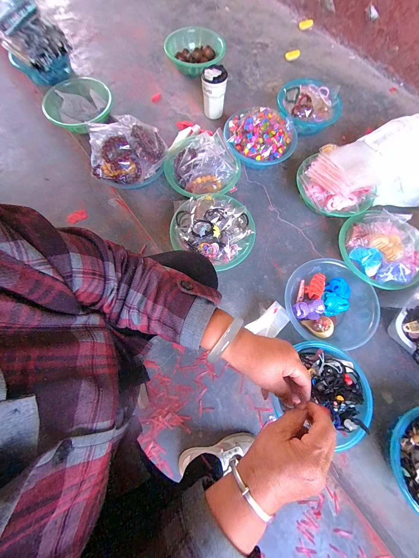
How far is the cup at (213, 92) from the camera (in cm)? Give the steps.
Edge pixels: (214, 65), (214, 120)
Physical size ≈ 19.7 cm
Size in pixels = 120 - 65 = 55 px
Focal length ≈ 220 px
Distance from the camera = focal length · physical size / size in pixels = 220 · 19.7 / 55 = 78.8 cm
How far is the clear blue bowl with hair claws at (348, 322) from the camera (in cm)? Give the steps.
Edge pixels: (284, 305), (380, 305)
Physical size ≈ 26.4 cm
Size in pixels = 380 - 284 = 96 px
Distance from the camera = focal length · physical size / size in pixels = 220 · 26.4 / 96 = 60.5 cm
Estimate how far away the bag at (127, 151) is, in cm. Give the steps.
Edge pixels: (90, 150), (167, 150)
Physical size ≈ 23.7 cm
Size in pixels = 167 - 90 = 77 px
Distance from the camera = focal length · physical size / size in pixels = 220 · 23.7 / 77 = 67.7 cm
